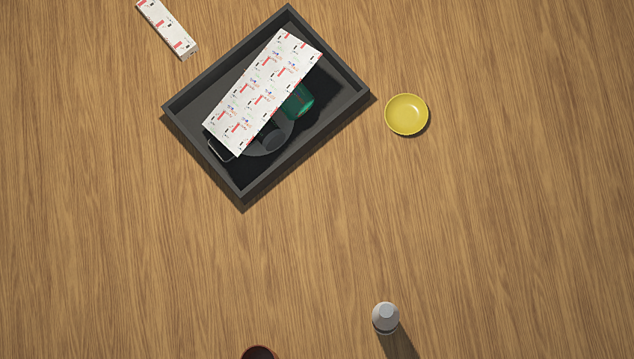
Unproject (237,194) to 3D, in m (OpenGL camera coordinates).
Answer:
(-0.184, -0.034, -2.175)

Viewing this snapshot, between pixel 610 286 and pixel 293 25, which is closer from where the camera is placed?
pixel 610 286

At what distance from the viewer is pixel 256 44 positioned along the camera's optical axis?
2.322m

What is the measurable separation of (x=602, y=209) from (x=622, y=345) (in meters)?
0.314

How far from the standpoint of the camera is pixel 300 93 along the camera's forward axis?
2185 millimetres

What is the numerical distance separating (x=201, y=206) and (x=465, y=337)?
691mm

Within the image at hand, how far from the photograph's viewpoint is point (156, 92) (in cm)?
233.0

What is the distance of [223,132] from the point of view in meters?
2.172

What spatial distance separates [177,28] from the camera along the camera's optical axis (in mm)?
2328

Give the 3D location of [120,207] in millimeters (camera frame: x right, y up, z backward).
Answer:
(-472, -67, -2262)

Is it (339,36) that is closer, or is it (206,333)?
(206,333)

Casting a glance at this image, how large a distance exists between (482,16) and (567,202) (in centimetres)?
50.7

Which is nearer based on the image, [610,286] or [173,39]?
[610,286]

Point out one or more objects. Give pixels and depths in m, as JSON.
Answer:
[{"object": "bottle", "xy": [385, 318], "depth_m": 1.934}]

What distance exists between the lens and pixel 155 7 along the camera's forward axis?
2.345 m

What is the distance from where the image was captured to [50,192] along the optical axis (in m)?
2.282

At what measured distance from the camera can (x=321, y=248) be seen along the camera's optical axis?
220.7 centimetres

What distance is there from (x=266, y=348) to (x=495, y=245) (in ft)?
1.905
